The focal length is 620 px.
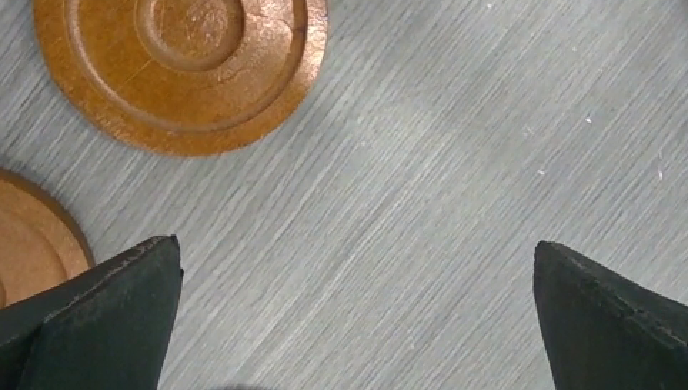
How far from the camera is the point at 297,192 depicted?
0.28 m

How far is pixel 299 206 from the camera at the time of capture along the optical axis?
27.9cm

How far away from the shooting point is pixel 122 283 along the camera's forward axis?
0.12 meters

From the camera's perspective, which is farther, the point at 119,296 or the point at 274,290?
the point at 274,290

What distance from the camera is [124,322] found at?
117mm

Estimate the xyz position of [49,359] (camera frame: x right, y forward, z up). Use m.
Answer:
(-0.042, 0.090, -0.024)

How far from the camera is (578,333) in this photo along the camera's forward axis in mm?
116

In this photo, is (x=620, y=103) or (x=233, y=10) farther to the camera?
(x=620, y=103)

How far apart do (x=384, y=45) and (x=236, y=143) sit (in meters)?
0.08

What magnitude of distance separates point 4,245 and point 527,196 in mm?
232

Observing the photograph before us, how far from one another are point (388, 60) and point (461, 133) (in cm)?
5.0

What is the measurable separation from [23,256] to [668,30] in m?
0.31

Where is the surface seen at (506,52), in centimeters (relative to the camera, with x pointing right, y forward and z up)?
(7.5, 28.0, 6.6)

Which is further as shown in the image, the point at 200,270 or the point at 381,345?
the point at 381,345

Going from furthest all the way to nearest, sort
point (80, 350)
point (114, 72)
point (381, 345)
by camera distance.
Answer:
1. point (381, 345)
2. point (114, 72)
3. point (80, 350)

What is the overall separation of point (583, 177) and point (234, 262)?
0.18 metres

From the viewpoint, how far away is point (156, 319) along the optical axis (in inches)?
5.32

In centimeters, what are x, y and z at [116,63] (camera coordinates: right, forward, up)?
(-8.7, 23.7, 5.0)

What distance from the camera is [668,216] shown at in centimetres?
32.7

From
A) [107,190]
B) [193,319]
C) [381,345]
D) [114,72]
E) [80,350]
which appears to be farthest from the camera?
[381,345]

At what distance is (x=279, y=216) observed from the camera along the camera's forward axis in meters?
0.28

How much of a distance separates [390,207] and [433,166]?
0.03 m

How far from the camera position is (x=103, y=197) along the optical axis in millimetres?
259
